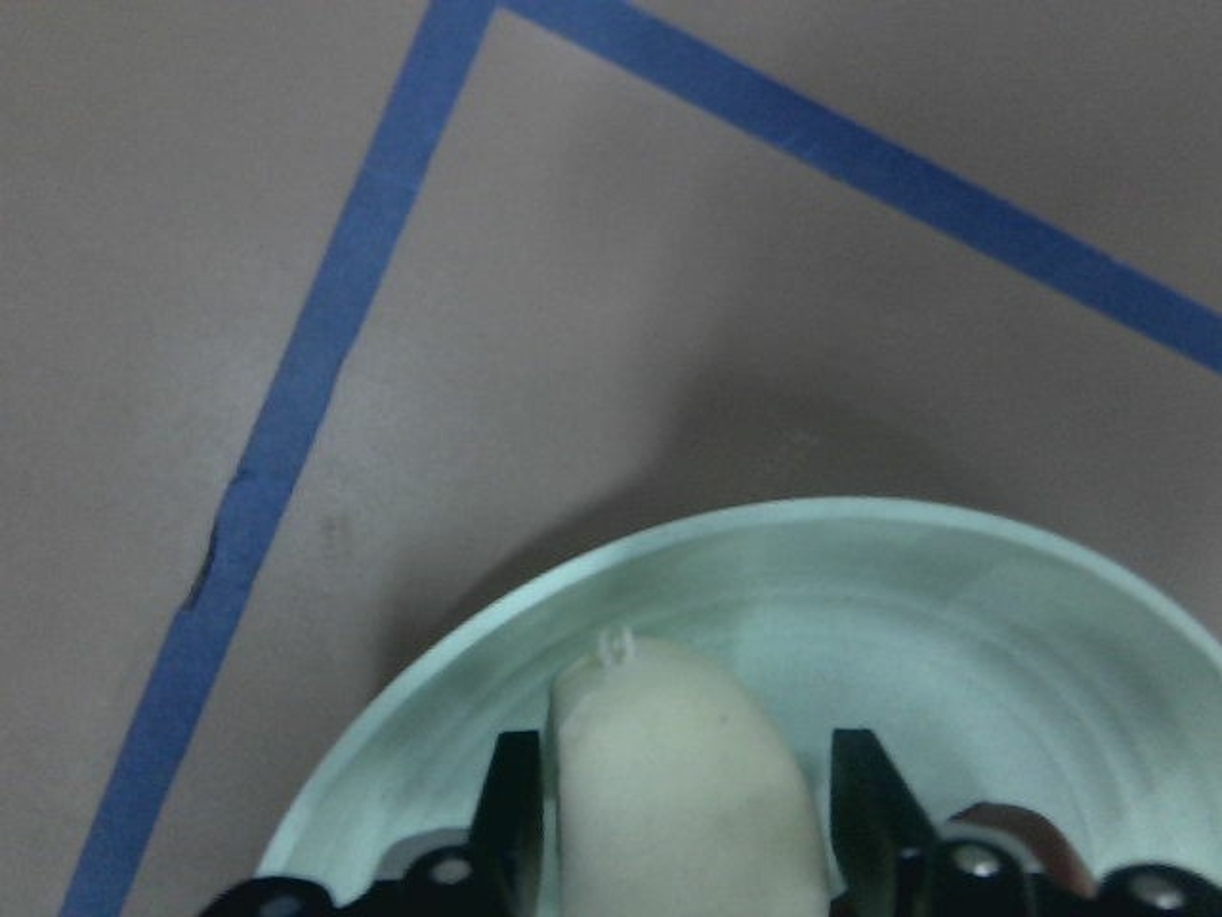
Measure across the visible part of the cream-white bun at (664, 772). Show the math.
Physical size ≈ 3.9 cm
Opposite edges: (554, 772), (802, 772)
Apparent size = 802 − 554 = 248 px
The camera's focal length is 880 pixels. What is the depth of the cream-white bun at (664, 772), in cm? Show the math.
Distance from the camera = focal length × physical size / apparent size = 880 × 3.9 / 248 = 13.8 cm
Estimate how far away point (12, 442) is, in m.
0.146
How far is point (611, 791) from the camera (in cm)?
13.3
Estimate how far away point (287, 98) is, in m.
0.143
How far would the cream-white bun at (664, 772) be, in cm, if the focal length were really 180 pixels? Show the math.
Distance from the camera = focal length × physical size / apparent size = 180 × 3.9 / 248 = 2.8 cm
